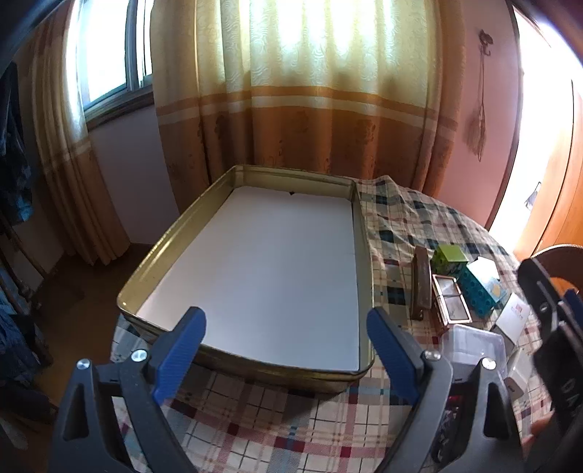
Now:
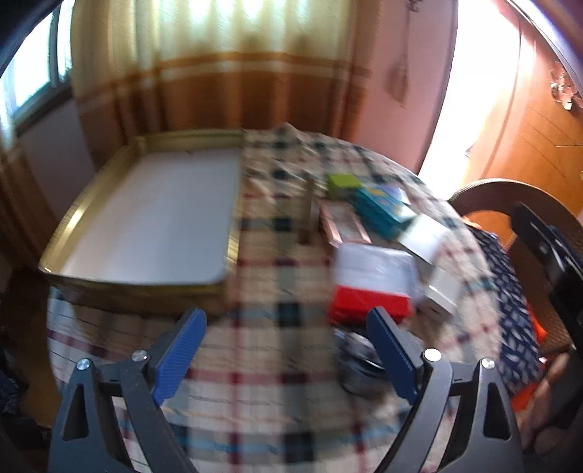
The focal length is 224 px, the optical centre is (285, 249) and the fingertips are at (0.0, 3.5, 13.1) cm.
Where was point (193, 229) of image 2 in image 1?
[308, 290]
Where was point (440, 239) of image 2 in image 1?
[523, 319]
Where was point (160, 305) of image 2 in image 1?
[284, 380]
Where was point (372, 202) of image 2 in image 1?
[476, 279]
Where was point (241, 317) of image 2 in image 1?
[358, 393]
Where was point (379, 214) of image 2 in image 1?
[480, 292]
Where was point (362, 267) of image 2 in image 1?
[468, 350]
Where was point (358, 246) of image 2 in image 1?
[465, 328]
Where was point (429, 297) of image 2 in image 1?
[510, 377]
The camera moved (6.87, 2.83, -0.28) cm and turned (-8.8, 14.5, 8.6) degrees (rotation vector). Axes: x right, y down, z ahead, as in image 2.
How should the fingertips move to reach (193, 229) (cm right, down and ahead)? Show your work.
In image 1: (308, 290)
Lens distortion: too large to triangulate
Depth ≈ 22.4 cm
Right of the camera ≈ -9.8 cm
Down from the camera ≈ -2.1 cm
From the fingertips = (right, down, depth) - fingertips = (-9.8, -2.1, 22.4) - (0.0, 3.5, 13.1) = (-9.8, -5.6, 9.3) cm
Between the fingers? no
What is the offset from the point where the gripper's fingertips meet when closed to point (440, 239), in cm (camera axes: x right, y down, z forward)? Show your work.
In image 1: (523, 319)
Lens distortion: too large to triangulate
Depth ≈ 21.0 cm
Right of the camera ≈ 17.7 cm
Down from the camera ≈ -1.0 cm
From the fingertips = (right, down, depth) - fingertips = (17.7, -1.0, 21.0) - (0.0, 3.5, 13.1) = (17.7, -4.5, 7.9) cm
Between the fingers? no
